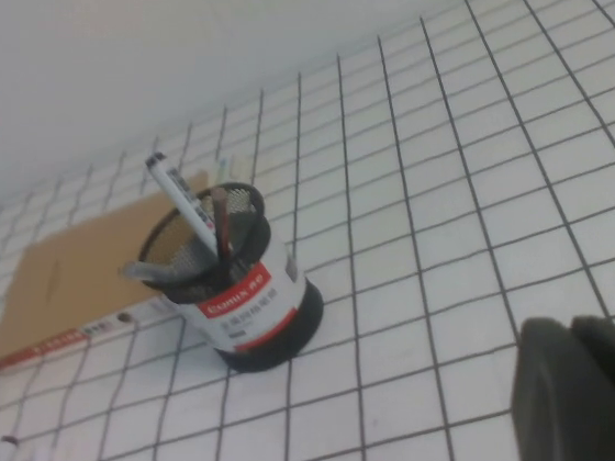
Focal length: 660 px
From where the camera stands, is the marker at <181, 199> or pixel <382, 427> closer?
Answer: pixel <382, 427>
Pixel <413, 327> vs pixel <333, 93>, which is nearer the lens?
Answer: pixel <413, 327>
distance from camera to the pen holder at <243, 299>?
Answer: about 399 mm
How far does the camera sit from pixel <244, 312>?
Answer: about 404 mm
